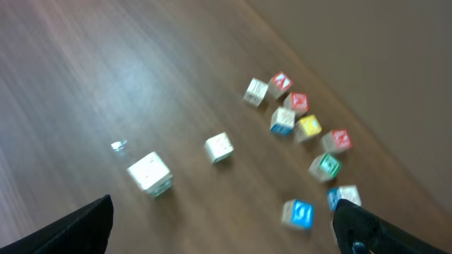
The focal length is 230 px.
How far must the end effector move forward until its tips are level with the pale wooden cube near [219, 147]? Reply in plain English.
The approach-axis offset between the TCP and the pale wooden cube near [219, 147] is 215 millimeters.

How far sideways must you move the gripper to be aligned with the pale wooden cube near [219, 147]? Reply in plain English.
Relative to the jaws, the side-to-side position of the pale wooden cube near [219, 147] is 8 millimeters to the left.

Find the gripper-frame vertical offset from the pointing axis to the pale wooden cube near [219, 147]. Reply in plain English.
The TCP, moving up or down in the end effector's frame to center on the pale wooden cube near [219, 147], needs to go 92 millimeters down.

